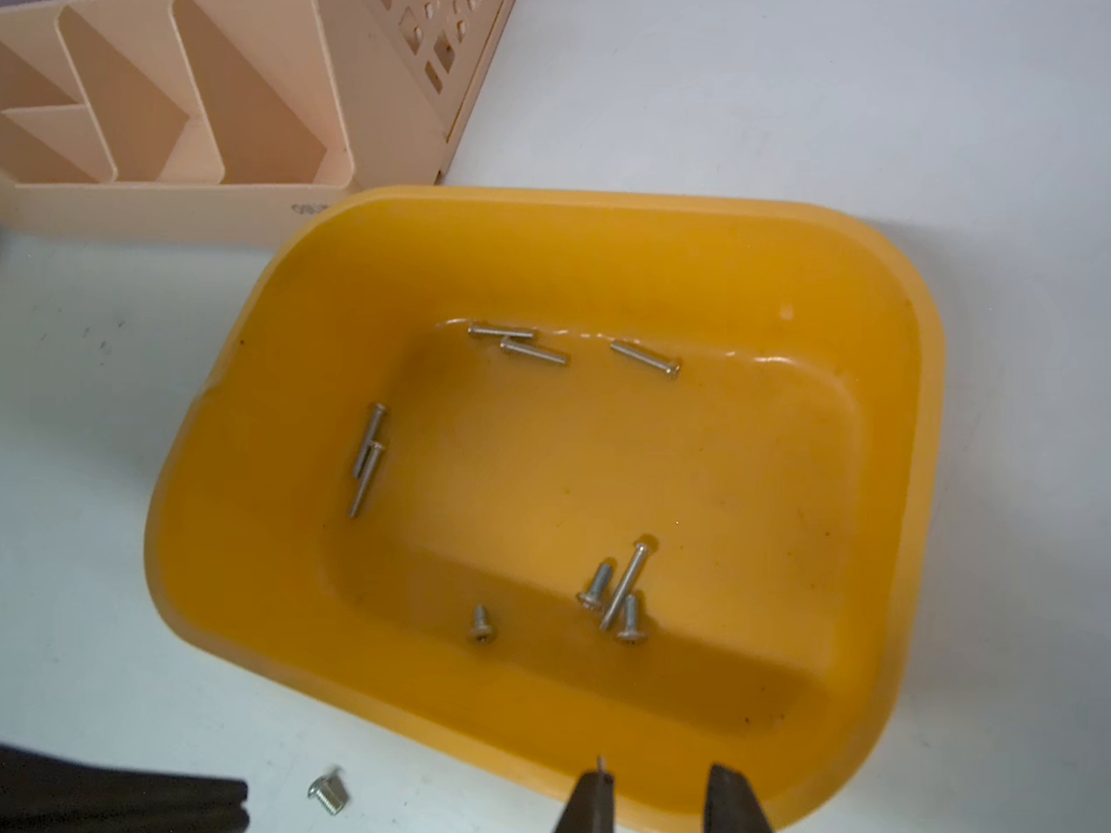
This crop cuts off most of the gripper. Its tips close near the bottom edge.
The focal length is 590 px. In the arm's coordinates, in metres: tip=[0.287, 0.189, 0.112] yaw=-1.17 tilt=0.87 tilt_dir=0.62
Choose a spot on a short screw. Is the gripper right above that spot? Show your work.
Short screw: pixel (587, 597)
Spot straight below the gripper: (729, 762)
Gap right in the image ≈ -0.047 m
Gap up in the image ≈ 0.049 m
Image right, in the arm's axes = (cos(yaw), sin(yaw)) = (cos(-1.17), sin(-1.17)) = (0.390, -0.921)
Image up, in the arm's axes = (-sin(yaw), cos(yaw)) = (0.921, 0.390)
Move = gap right × image right + gap up × image up = -0.047 × (0.390, -0.921) + 0.049 × (0.921, 0.390) = (0.027, 0.062) m
Goal = tip + move = (0.287, 0.189) + (0.027, 0.062) = (0.314, 0.251) m
Length of the move = √(0.027² + 0.062²) = 0.068 m
Lined up (within 0.02 m)? 0.068 ≥ 0.02, so no
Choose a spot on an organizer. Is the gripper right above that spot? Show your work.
Organizer: pixel (174, 106)
Spot straight below the gripper: (729, 762)
Gap right in the image ≈ -0.290 m
Gap up in the image ≈ 0.308 m
Image right, in the arm's axes = (cos(yaw), sin(yaw)) = (cos(-1.17), sin(-1.17)) = (0.390, -0.921)
Image up, in the arm's axes = (-sin(yaw), cos(yaw)) = (0.921, 0.390)
Move = gap right × image right + gap up × image up = -0.290 × (0.390, -0.921) + 0.308 × (0.921, 0.390) = (0.171, 0.387) m
Goal = tip + move = (0.287, 0.189) + (0.171, 0.387) = (0.458, 0.576) m
Length of the move = √(0.171² + 0.387²) = 0.423 m
Lined up (within 0.02 m)? 0.423 ≥ 0.02, so no
